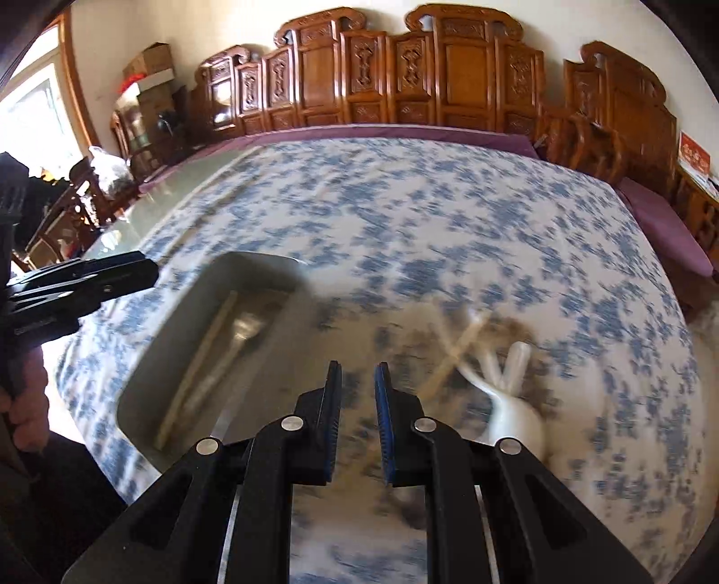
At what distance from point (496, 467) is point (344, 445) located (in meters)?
0.14

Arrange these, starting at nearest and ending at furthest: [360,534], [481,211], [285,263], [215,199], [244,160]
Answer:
[360,534]
[285,263]
[481,211]
[215,199]
[244,160]

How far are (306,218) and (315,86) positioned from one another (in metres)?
1.18

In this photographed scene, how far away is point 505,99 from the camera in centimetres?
80.5

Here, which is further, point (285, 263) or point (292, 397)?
point (285, 263)

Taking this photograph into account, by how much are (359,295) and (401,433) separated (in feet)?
0.67

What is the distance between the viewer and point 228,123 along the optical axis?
4.355 ft

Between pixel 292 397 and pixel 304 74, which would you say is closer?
pixel 292 397

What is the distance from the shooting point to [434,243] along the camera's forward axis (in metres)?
0.31

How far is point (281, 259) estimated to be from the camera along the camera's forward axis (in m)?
0.24

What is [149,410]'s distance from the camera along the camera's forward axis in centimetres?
19.1

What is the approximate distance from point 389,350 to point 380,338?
0.049ft

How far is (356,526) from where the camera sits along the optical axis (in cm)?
14.3

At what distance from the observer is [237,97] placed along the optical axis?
120.4cm

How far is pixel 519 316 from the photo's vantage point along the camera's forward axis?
23.5 cm

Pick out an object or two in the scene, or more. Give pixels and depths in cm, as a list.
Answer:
- fork (243, 332): 25.2 cm
- grey metal tray (148, 372): 19.4 cm

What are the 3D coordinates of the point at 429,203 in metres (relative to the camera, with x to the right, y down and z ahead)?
(0.103, -0.143, 0.371)

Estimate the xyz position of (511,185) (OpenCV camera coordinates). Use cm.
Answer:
(26.5, -20.3, 39.5)
